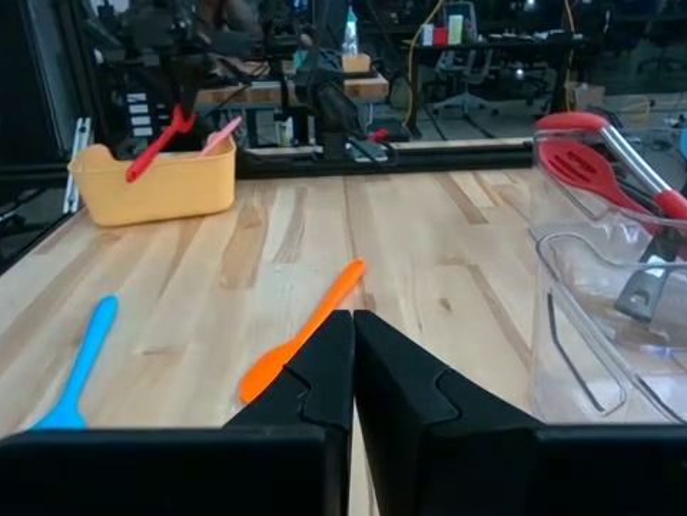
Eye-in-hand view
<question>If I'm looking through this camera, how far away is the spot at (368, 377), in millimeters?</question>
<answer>88 millimeters</answer>
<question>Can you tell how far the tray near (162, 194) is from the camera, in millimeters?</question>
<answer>570 millimeters</answer>
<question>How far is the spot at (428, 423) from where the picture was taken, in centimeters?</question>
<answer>6.1 centimeters</answer>
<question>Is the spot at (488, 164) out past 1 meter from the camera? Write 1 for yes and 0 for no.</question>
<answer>0</answer>
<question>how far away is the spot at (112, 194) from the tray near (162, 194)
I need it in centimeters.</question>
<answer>5.9 centimeters</answer>
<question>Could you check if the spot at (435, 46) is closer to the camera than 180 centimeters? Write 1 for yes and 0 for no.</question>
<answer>0</answer>
